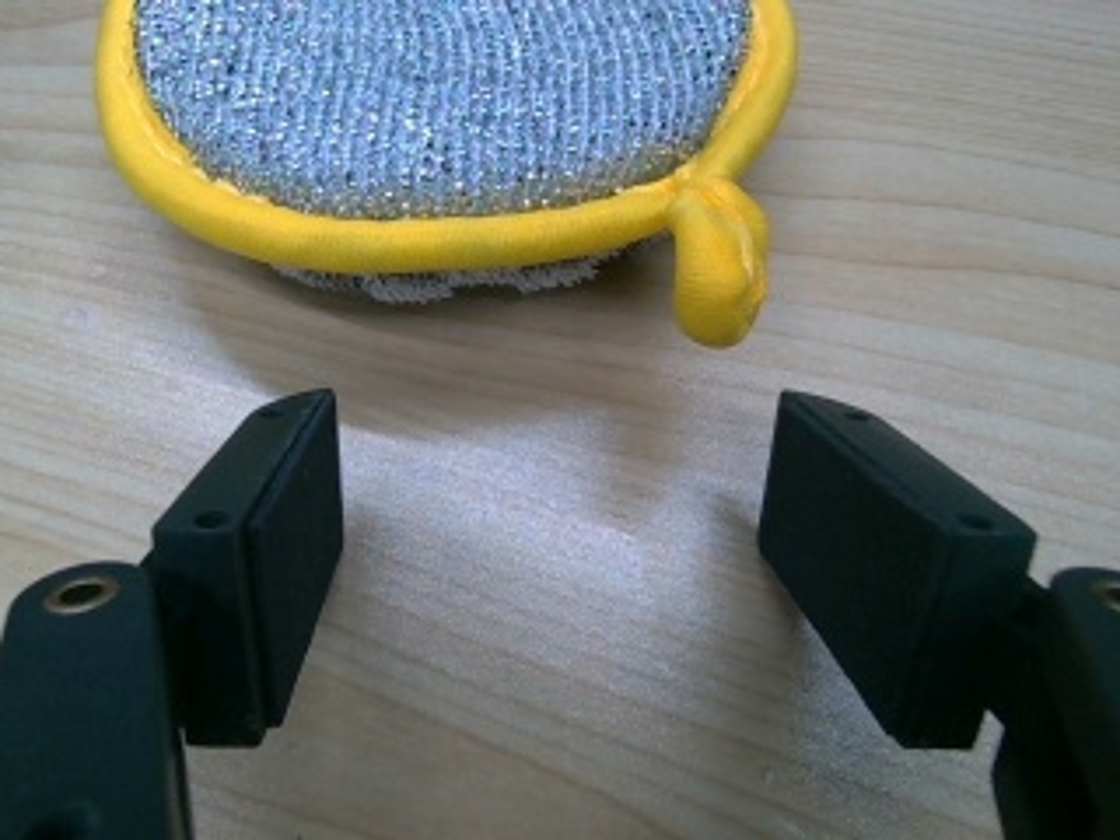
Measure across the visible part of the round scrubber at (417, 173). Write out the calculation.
Real size: about 9.0 cm
Edges: (124, 173), (736, 173)
Apparent size = 736 - 124 = 612 px
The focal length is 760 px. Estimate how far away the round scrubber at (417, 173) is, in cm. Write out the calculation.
Distance = focal length * real size / apparent size = 760 * 9.0 / 612 = 11.2 cm
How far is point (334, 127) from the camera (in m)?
0.107
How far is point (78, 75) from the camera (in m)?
0.156
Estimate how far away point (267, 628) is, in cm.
6.7
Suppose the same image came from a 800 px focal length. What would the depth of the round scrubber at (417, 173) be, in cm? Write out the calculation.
Distance = focal length * real size / apparent size = 800 * 9.0 / 612 = 11.8 cm
